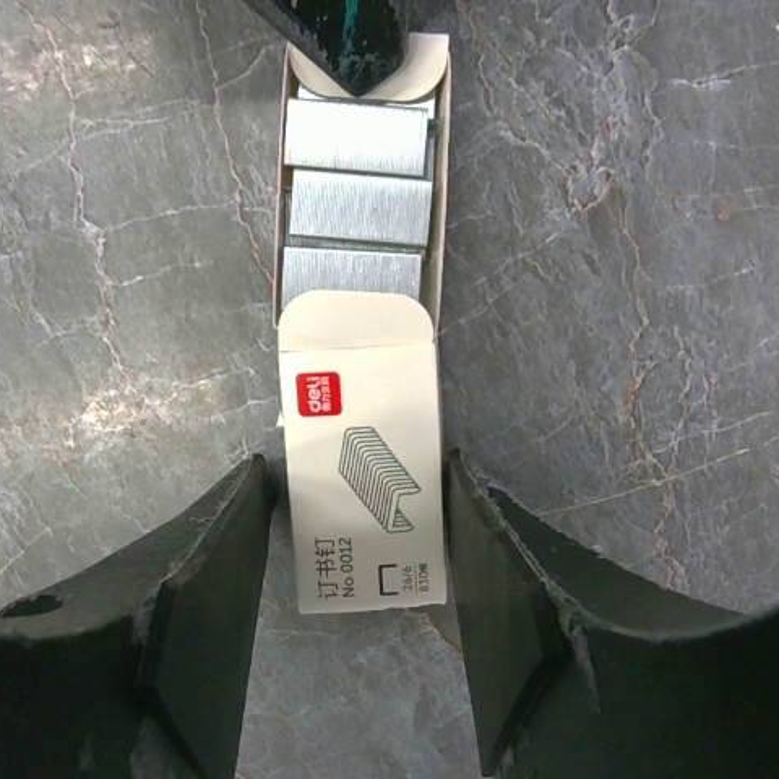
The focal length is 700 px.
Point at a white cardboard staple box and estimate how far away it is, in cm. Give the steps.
Position in the image: (359, 349)
Endpoints: (278, 323), (437, 324)
Size in pixels = sqrt((437 - 278)^2 + (324 - 323)^2) = 159 px
True size ≈ 3.0 cm
Depth = focal length * true size / size in pixels = 700 * 3.0 / 159 = 13.2 cm
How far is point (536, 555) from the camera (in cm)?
9.0
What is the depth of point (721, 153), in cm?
14.4
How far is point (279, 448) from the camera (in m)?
0.15
